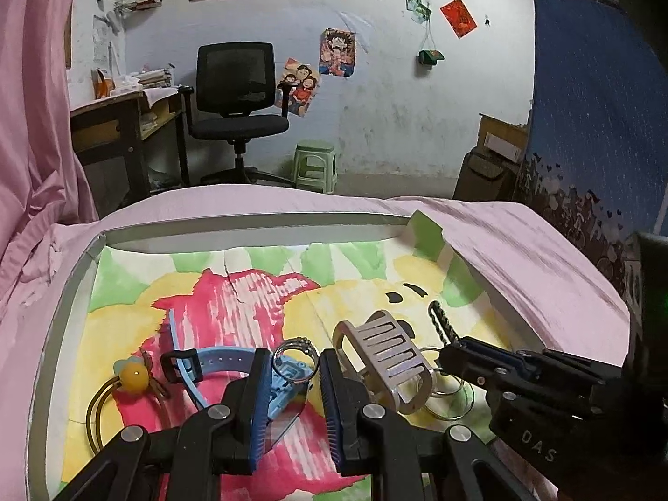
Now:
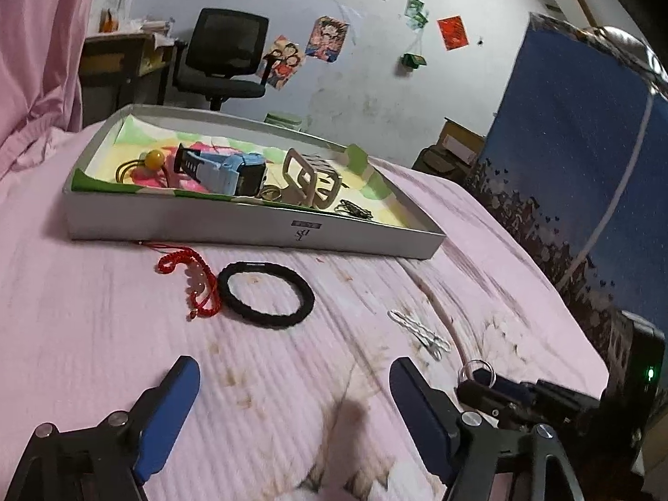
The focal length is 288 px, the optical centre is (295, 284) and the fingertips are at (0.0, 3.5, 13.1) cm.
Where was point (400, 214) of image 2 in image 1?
[498, 328]
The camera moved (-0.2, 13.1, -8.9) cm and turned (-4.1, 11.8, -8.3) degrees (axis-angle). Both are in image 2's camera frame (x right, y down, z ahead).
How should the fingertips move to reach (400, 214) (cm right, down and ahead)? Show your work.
Match in image 1: (498, 328)
Lens distortion: too large to triangulate
Depth ≈ 33.1 cm
Right of the camera ≈ 13.0 cm
Down from the camera ≈ -8.7 cm
From the fingertips = (right, down, depth) − fingertips = (13.0, -8.7, 33.1) − (0.0, 3.5, 13.1) = (13.0, -12.2, 20.0) cm
If I closed now, would that point be between the fingertips? no
